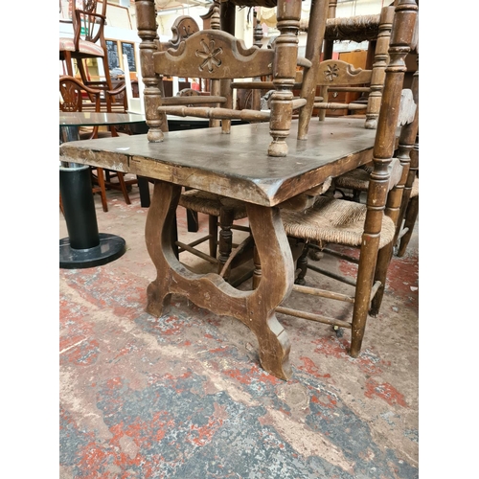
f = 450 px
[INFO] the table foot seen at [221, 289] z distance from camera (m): 1.90
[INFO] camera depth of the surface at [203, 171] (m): 1.53
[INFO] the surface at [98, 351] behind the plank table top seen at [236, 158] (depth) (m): 0.31
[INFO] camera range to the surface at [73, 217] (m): 2.71
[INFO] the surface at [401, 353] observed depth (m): 1.99
